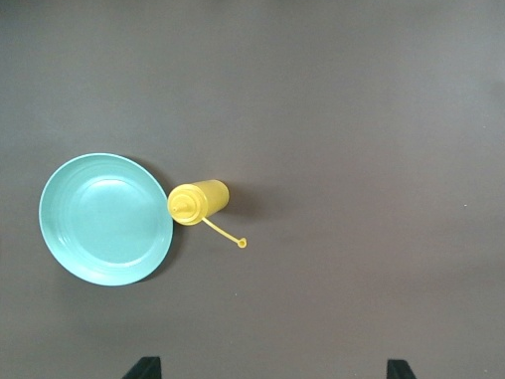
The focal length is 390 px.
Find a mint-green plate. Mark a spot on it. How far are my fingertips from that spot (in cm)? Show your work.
Where the fingertips would meet: at (277, 367), depth ≈ 16.4 cm
Mint-green plate: at (104, 216), depth ≈ 58.3 cm
Forward = object depth - fingertip depth = 58.3 - 16.4 = 41.9 cm
Right of the fingertips ≈ -29.1 cm
Down from the fingertips ≈ -7.7 cm
Straight-line distance = sqrt(forward^2 + right^2 + down^2) = sqrt(41.9^2 + (-29.1)^2 + (-7.7)^2) = 51.6 cm
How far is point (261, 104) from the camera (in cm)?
55.6
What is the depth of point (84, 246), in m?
0.590
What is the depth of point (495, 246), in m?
0.593
